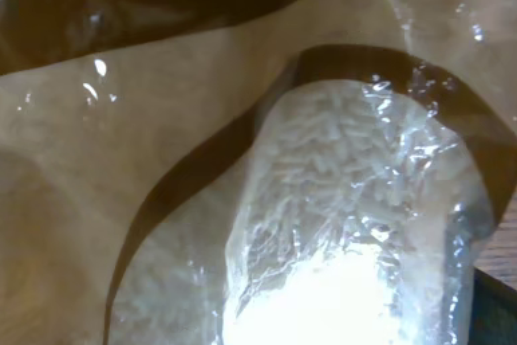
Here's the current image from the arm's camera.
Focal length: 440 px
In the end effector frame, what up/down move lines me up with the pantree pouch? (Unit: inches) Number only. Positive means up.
2.0
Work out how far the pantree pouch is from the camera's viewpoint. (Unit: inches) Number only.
2.2
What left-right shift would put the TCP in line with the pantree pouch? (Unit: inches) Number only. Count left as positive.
0.2
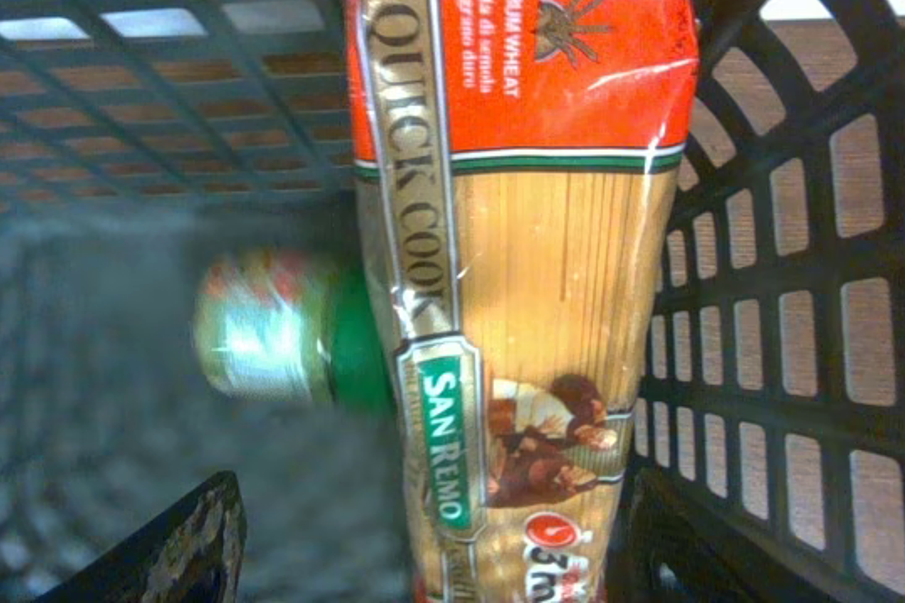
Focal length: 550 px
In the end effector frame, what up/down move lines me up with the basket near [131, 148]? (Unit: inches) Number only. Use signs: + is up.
1.4
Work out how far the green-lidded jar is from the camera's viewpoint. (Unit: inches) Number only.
9.0
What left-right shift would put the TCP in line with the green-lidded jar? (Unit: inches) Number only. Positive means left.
2.6
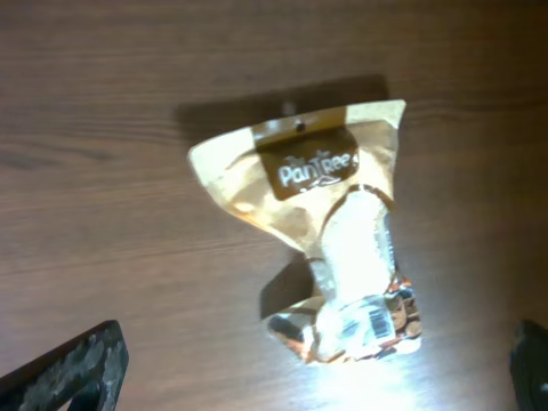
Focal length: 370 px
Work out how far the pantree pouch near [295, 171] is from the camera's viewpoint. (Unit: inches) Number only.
10.0
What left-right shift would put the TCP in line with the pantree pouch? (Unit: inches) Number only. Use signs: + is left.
0.7
